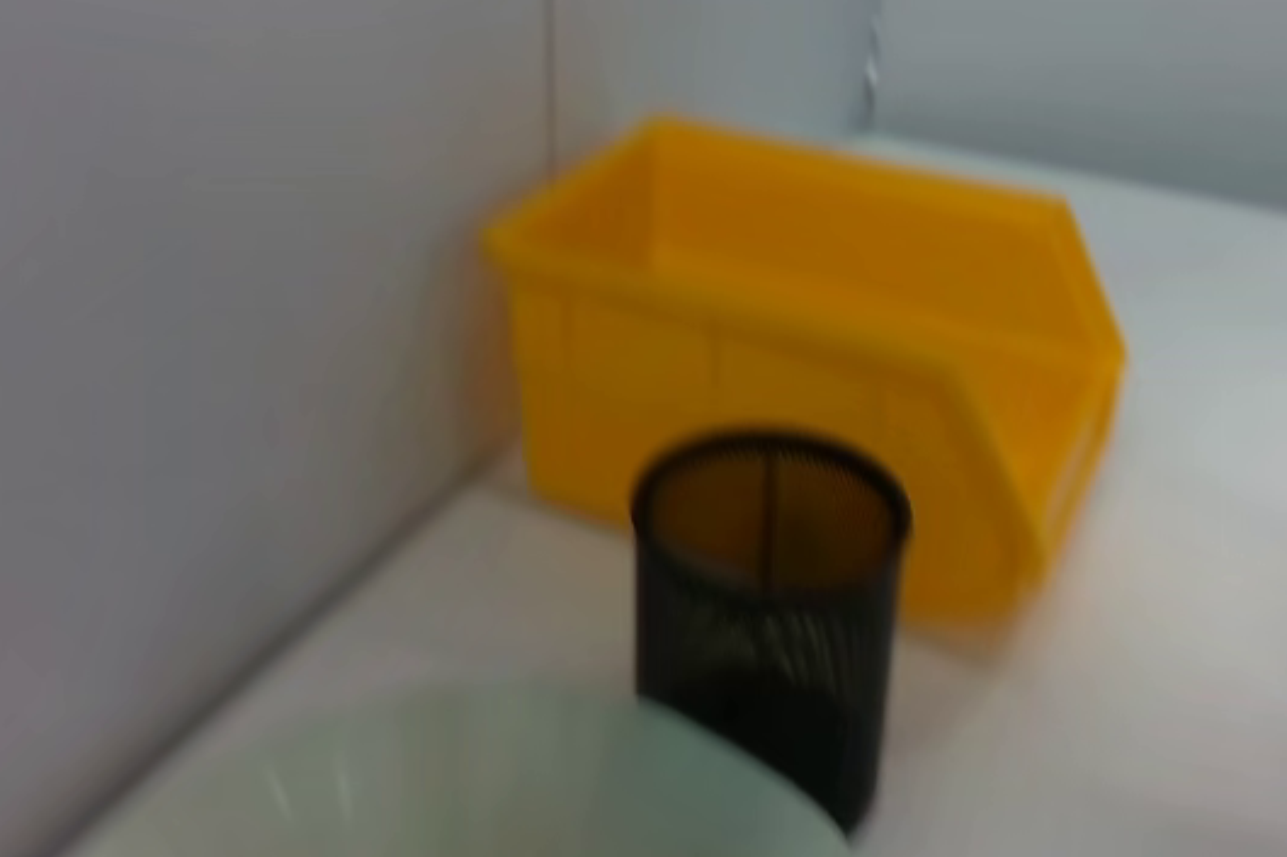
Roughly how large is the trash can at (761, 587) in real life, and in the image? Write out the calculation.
Actual span ≈ 9.9 cm
Opposite edges: (741, 746), (782, 433)
Span in the image = √((782 - 741)² + (746 - 433)²) = 316 px
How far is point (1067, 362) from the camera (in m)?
0.599
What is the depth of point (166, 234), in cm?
42.7
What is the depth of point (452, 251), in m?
0.567
